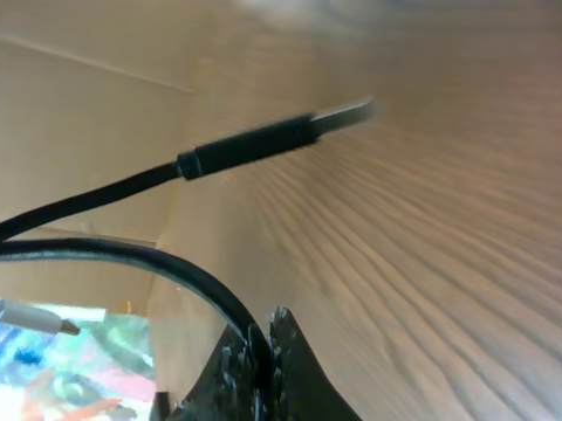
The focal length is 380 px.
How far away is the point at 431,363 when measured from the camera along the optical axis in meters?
0.203

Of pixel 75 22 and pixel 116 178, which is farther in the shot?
pixel 116 178

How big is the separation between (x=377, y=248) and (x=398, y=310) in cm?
4.3

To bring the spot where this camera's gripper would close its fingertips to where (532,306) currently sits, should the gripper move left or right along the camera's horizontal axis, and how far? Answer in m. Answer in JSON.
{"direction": "right", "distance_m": 0.112}

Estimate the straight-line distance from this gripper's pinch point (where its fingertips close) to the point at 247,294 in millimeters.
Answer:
337

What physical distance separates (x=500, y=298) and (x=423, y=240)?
0.053 m

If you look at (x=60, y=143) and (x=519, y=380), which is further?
(x=60, y=143)

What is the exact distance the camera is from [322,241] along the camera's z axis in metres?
0.311

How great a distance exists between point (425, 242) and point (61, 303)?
0.950 metres

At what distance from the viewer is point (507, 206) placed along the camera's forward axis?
0.183 meters

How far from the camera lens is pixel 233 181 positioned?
0.536 metres

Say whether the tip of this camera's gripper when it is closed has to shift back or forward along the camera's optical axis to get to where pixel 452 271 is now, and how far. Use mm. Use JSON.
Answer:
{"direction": "forward", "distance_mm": 108}

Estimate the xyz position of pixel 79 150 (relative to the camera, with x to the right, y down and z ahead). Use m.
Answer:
(-0.448, -0.134, 0.807)

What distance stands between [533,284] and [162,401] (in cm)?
64.7

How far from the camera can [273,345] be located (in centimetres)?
7.5

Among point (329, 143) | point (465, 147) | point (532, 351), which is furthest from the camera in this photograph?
point (329, 143)

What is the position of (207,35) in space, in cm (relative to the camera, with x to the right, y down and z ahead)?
(-16.5, -39.3, 83.9)

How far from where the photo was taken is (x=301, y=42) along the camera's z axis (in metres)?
0.415

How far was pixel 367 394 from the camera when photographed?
24.0 centimetres

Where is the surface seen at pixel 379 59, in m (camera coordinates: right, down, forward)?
(0.073, -0.113, 0.288)

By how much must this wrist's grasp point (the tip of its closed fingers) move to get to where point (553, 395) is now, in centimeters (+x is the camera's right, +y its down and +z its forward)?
(11.2, 3.7, 5.9)

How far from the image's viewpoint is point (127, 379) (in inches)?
40.91

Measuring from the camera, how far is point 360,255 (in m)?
0.269

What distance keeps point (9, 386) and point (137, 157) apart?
0.681 m

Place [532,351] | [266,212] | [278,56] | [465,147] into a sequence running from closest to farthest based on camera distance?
[532,351] < [465,147] < [266,212] < [278,56]

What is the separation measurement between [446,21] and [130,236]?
846 millimetres

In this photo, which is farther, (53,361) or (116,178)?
(53,361)
